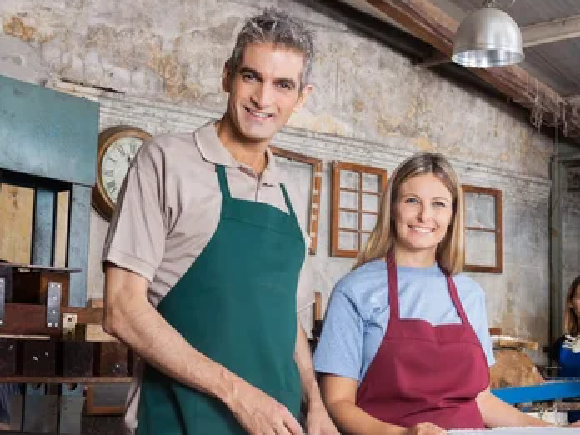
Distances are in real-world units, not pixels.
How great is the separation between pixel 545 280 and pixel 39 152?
7313mm

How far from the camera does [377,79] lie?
9.03 m

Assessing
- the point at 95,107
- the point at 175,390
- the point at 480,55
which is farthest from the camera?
the point at 480,55

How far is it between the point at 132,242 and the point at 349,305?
601 millimetres

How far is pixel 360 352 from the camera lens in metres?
2.36

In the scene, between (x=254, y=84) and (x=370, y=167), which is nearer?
(x=254, y=84)

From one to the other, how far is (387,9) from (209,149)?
19.1ft

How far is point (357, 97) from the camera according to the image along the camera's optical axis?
8826mm

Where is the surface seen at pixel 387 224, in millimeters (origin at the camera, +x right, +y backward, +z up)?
(255, -2568, -17)

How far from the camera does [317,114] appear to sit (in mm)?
8413

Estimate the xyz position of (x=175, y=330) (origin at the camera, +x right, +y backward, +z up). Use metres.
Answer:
(-0.23, -2.01, -0.23)

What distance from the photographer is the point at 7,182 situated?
14.4 ft

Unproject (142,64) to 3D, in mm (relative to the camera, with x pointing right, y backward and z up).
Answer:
(-1063, -7288, 1108)

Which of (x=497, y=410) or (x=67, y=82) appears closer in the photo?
(x=497, y=410)

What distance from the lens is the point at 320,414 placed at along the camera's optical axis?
2.25m

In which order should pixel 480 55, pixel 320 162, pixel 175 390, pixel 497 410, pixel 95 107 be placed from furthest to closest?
1. pixel 320 162
2. pixel 480 55
3. pixel 95 107
4. pixel 497 410
5. pixel 175 390

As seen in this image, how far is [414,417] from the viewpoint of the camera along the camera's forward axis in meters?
2.28

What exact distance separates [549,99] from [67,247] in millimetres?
6597

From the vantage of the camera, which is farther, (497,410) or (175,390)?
(497,410)

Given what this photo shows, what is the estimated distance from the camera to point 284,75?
220 cm

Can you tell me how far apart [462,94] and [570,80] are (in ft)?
3.85

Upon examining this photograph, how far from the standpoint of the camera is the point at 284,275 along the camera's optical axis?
2239mm

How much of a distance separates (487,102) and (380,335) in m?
8.08
